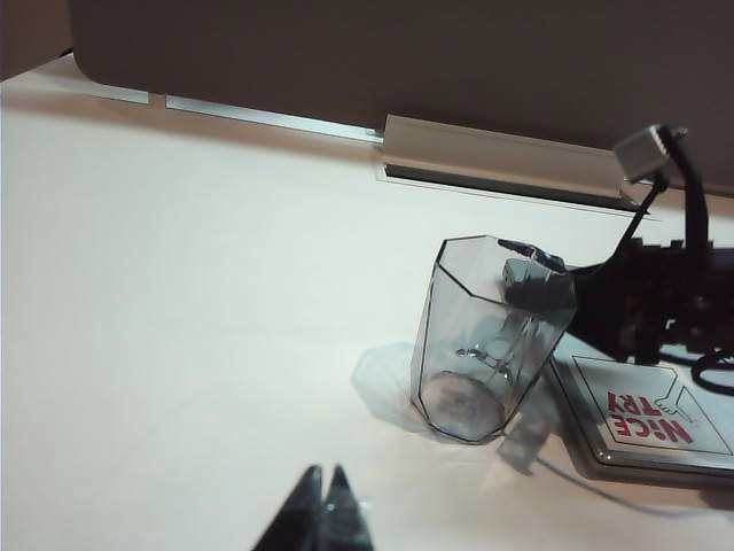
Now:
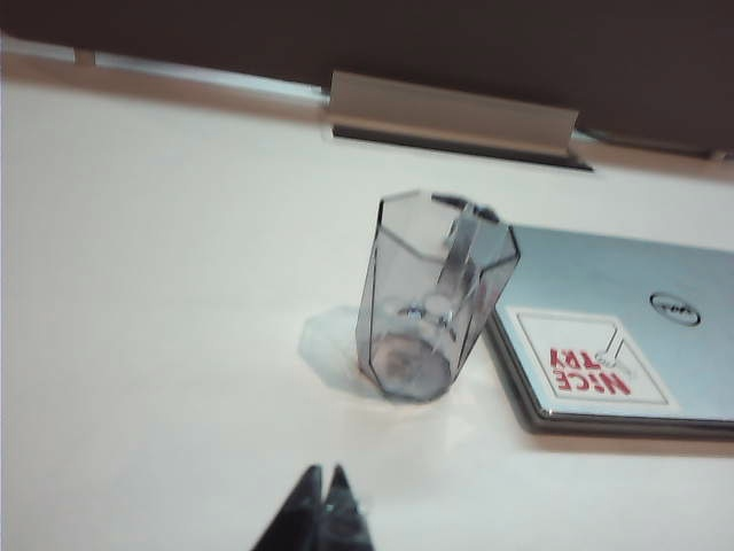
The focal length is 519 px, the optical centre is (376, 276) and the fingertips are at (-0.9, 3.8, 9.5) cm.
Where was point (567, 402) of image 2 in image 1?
[626, 448]
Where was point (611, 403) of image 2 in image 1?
[673, 451]
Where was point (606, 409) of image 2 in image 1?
[667, 456]
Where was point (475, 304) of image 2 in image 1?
[532, 348]
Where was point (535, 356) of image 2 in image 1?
[592, 399]
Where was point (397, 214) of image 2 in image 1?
[460, 257]
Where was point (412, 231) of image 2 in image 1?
[471, 272]
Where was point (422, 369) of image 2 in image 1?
[474, 409]
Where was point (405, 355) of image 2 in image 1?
[458, 394]
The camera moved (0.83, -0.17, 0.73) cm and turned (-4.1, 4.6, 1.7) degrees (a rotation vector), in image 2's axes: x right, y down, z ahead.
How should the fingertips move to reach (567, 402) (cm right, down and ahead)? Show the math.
Match in image 1: (626, 448)
Lens distortion: small
Corrected for the turn = (626, 448) rotated by (4.1, -4.6, -1.7) degrees = (576, 396)
Disparity in x = 576 - 567 = 9 px, too small to triangulate
Depth ≈ 30.6 cm
Right of the camera ≈ 11.1 cm
Down from the camera ≈ 7.3 cm
Offset = (right, down, depth) - fingertips = (11.1, 7.3, 30.6) - (-0.9, 3.8, 9.5) = (12.0, 3.5, 21.1) cm
Would closing now pinch that exact spot? no
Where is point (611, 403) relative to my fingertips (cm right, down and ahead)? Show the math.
Match in image 1: (673, 451)
Lens distortion: small
Corrected for the turn = (673, 451) rotated by (4.1, -4.6, -1.7) degrees = (619, 397)
Disparity in x = 619 - 611 = 8 px, too small to triangulate
Depth ≈ 31.3 cm
Right of the camera = (x - centre x) * depth / focal length = (611 - 376) * 31.3 / 519 = 14.2 cm
Down from the camera = (y - centre y) * depth / focal length = (403 - 276) * 31.3 / 519 = 7.7 cm
Offset = (right, down, depth) - fingertips = (14.2, 7.7, 31.3) - (-0.9, 3.8, 9.5) = (15.1, 3.9, 21.8) cm
Would closing now pinch that exact spot? no
